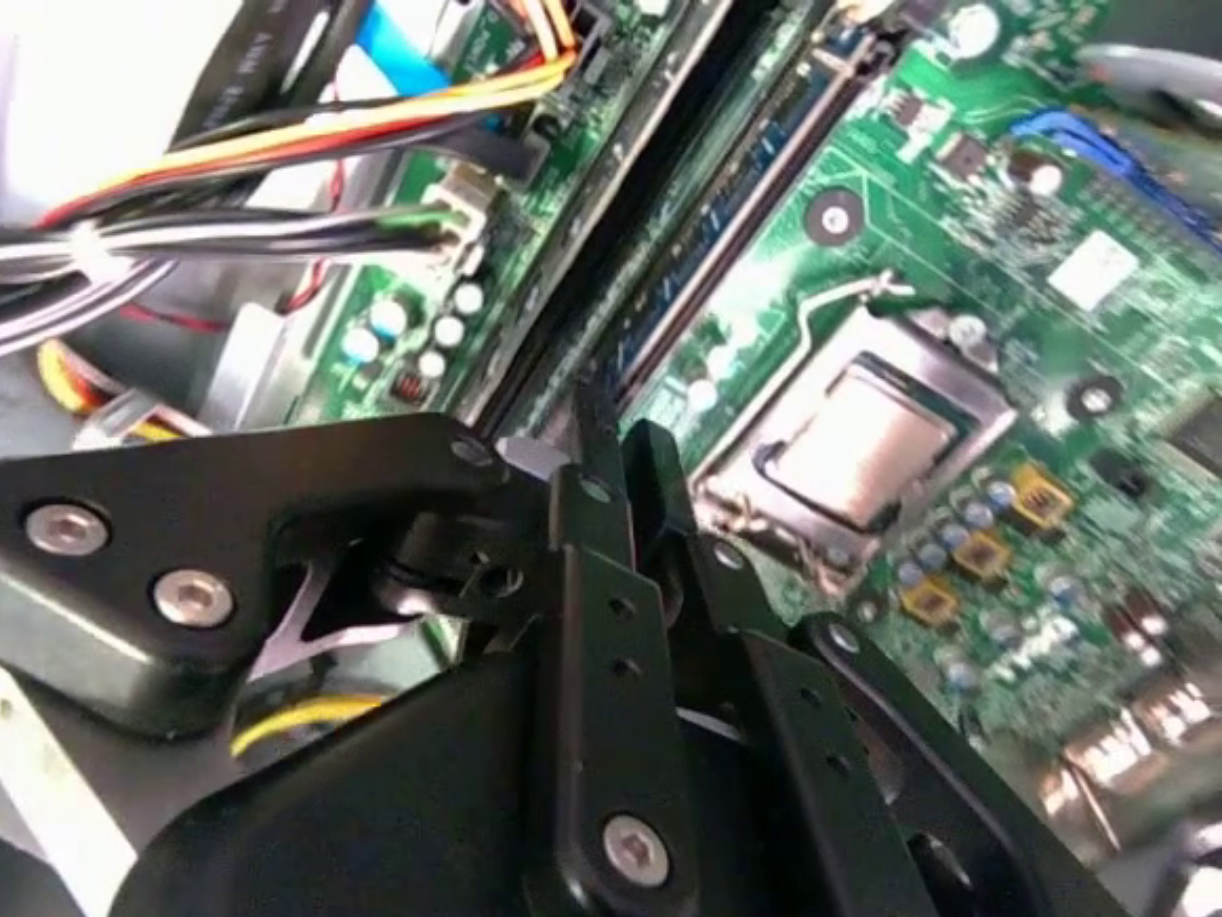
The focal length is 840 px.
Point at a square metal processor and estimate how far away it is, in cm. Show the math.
Position in the image: (869, 442)
Endpoints: (818, 506), (906, 398)
Size in pixels = sqrt((906 - 818)^2 + (506 - 398)^2) = 139 px
Actual size ≈ 3.2 cm
Distance from the camera = focal length * actual size / size in pixels = 840 * 3.2 / 139 = 19.3 cm
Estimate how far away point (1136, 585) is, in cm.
21.2
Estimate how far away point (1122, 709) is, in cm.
23.5
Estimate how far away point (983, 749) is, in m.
0.247
